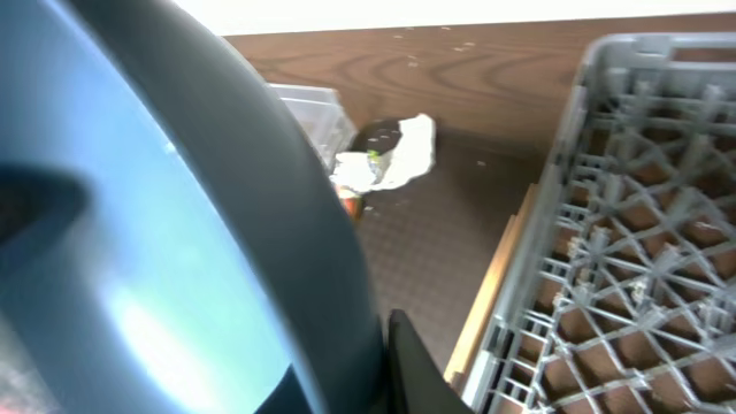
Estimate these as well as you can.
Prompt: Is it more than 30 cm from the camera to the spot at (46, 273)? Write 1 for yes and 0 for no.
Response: 0

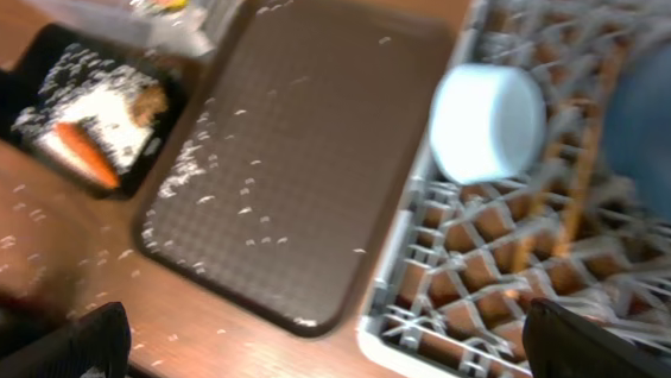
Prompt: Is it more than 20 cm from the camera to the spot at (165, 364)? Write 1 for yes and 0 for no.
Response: 1

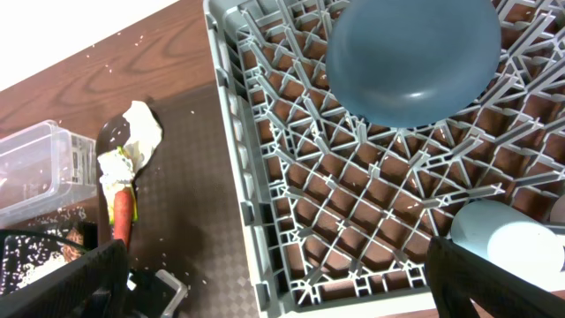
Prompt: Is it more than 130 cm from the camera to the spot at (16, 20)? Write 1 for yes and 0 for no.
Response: 0

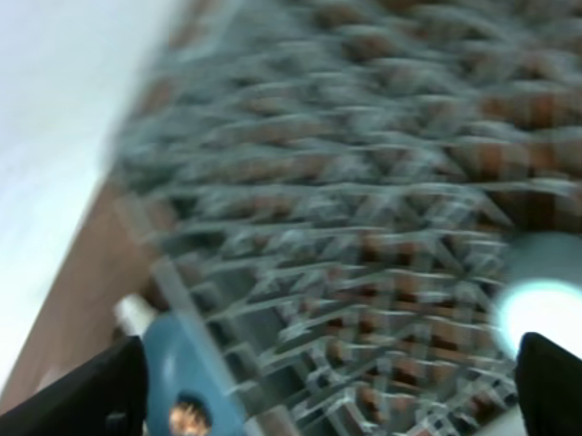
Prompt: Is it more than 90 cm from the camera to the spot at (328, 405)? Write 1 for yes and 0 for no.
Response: 0

